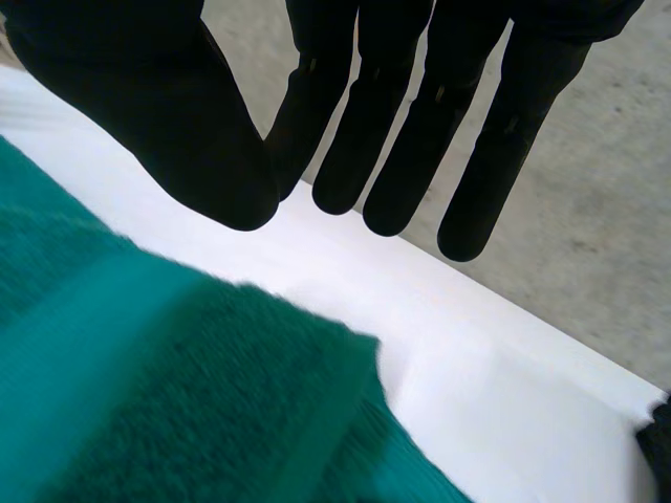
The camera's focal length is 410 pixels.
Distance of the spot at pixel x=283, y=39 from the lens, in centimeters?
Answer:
59.6 cm
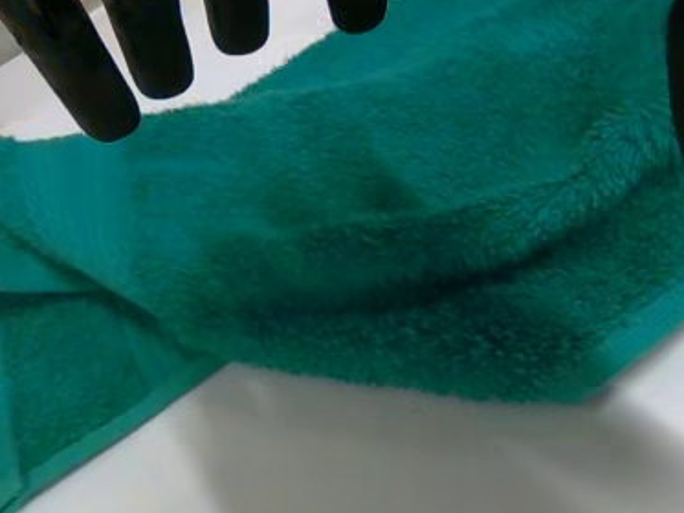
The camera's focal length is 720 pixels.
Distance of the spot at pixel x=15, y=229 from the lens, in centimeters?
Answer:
25.3 cm
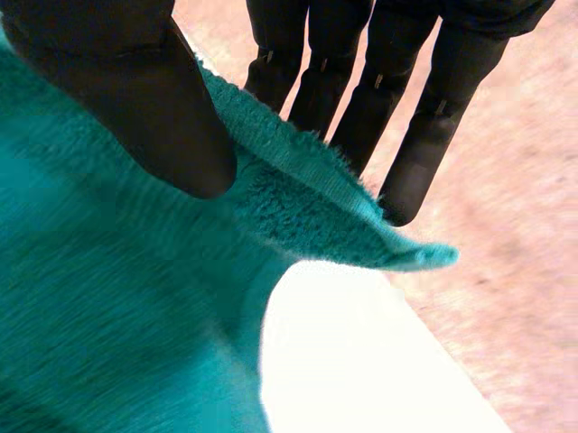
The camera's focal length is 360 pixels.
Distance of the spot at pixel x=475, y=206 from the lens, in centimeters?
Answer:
49.2 cm
